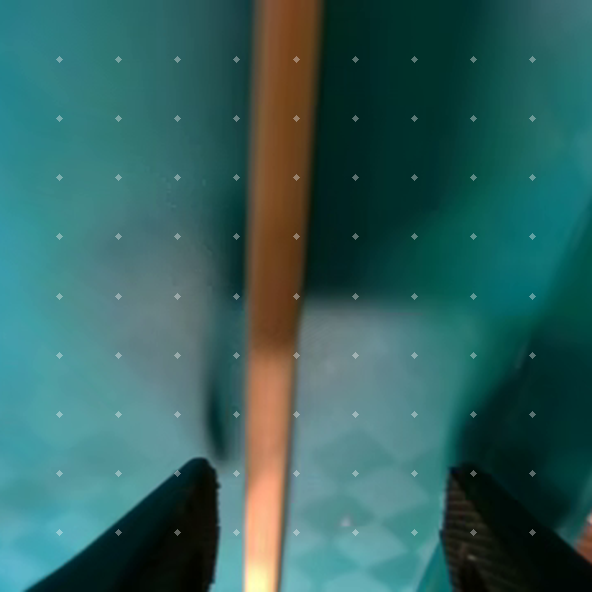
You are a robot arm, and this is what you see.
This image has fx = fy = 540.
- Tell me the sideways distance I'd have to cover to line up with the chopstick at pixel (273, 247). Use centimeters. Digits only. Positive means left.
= 0.8
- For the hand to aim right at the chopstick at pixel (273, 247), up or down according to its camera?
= up
